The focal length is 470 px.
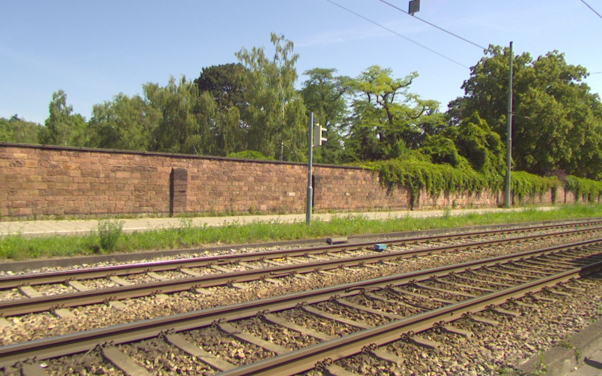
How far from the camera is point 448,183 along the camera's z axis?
28.7m

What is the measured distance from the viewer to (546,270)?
9.53 meters

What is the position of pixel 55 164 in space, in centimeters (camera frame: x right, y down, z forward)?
(-699, -66, 1283)

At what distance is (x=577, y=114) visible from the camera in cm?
4956

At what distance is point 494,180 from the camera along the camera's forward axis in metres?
33.9

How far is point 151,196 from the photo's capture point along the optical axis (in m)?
15.0

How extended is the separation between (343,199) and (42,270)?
16.0 meters

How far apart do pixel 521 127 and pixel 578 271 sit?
44.7 m

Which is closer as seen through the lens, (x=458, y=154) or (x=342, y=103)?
(x=458, y=154)

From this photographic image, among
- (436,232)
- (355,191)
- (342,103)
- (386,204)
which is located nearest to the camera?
(436,232)

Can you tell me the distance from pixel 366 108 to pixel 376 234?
36.6 meters

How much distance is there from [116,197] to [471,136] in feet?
85.3

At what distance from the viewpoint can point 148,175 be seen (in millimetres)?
14950

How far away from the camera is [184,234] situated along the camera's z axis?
31.7ft

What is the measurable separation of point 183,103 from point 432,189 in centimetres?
2929

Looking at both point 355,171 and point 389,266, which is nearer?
point 389,266

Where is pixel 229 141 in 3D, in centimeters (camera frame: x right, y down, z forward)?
(-674, -417, 4400)

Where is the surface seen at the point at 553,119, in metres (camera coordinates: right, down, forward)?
(23.62, -6.24, 47.18)

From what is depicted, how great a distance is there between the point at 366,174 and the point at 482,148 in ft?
42.0

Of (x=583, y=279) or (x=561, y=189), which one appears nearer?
(x=583, y=279)

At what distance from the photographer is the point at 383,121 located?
5043cm

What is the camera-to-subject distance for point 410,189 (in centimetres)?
2596

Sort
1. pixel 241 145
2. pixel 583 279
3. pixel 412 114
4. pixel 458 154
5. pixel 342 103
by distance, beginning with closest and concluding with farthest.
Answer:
pixel 583 279 < pixel 458 154 < pixel 241 145 < pixel 412 114 < pixel 342 103
